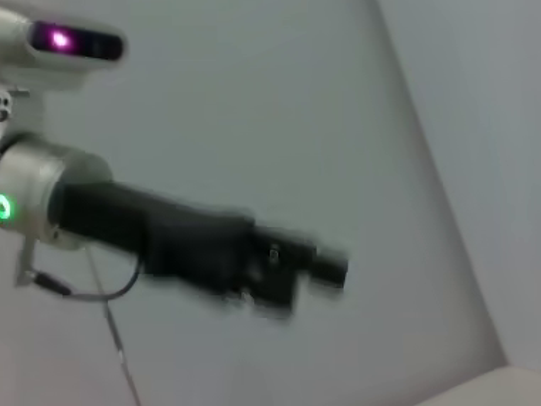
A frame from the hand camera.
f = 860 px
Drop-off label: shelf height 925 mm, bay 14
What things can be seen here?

A silver and black robot arm with a gripper, a camera-like device, cables, and plain pale walls.

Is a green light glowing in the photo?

Yes, it is.

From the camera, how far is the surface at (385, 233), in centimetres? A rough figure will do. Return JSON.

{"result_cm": 95}

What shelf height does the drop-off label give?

925 mm

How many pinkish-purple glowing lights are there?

Just one.

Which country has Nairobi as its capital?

Nairobi is the capital of Kenya.

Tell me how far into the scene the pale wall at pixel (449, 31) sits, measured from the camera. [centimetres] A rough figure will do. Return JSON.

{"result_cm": 85}

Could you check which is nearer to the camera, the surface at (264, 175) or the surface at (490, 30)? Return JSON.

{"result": "surface at (490, 30)"}

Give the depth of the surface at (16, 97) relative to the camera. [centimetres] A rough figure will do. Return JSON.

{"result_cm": 53}

